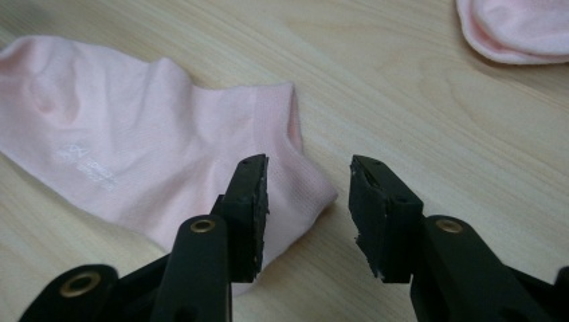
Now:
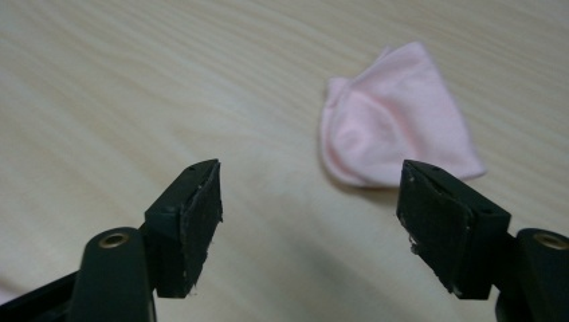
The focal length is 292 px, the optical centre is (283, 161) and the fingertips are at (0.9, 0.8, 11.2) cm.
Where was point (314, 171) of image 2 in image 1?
[454, 55]
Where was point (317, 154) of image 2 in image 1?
[457, 38]
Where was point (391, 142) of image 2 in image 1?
[558, 11]
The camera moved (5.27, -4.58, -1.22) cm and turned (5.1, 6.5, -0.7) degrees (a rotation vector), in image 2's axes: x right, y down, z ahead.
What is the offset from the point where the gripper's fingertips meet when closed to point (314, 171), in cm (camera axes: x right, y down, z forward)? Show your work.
Match in image 1: (454, 55)
Lens distortion: small
Without the rotation = (454, 55) rotated by (-5.1, -6.5, 0.7) degrees = (409, 90)
Shift in x = 409 − 314 = 95 px
Pixels from centre = 409 − 283 = 126 px
Depth = (focal length × move right − pixels from centre × move ahead) ÷ shift = (292 × 5.27 − 126 × (-1.22)) ÷ 95 = (1538.84 − (-153.72)) ÷ 95 = 1692.56 ÷ 95 = 17.8 cm
Right of the camera = (x − centre x) × depth ÷ focal length = (314 − 283) × 17.8 ÷ 292 = 1.9 cm
Down from the camera = (y − centre y) × depth ÷ focal length = (171 − 161) × 17.8 ÷ 292 = 0.6 cm
From the fingertips = (right, down, depth) − fingertips = (1.9, 0.6, 17.8) − (0.9, 0.8, 11.2) = (1.0, -0.2, 6.6) cm
Between the fingers? no
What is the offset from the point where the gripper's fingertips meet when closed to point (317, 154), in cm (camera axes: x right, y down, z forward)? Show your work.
Match in image 1: (457, 38)
Lens distortion: small
Without the rotation = (457, 38) rotated by (-5.1, -6.5, 0.7) degrees = (411, 75)
Shift in x = 411 − 317 = 94 px
Pixels from centre = 411 − 283 = 128 px
Depth = (focal length × move right − pixels from centre × move ahead) ÷ shift = (292 × 5.27 − 128 × (-1.22)) ÷ 94 = (1538.84 − (-156.16)) ÷ 94 = 1695 ÷ 94 = 18.0 cm
Right of the camera = (x − centre x) × depth ÷ focal length = (317 − 283) × 18.0 ÷ 292 = 2.1 cm
Down from the camera = (y − centre y) × depth ÷ focal length = (154 − 161) × 18.0 ÷ 292 = -0.4 cm
From the fingertips = (right, down, depth) − fingertips = (2.1, -0.4, 18.0) − (0.9, 0.8, 11.2) = (1.2, -1.2, 6.8) cm
Between the fingers? no
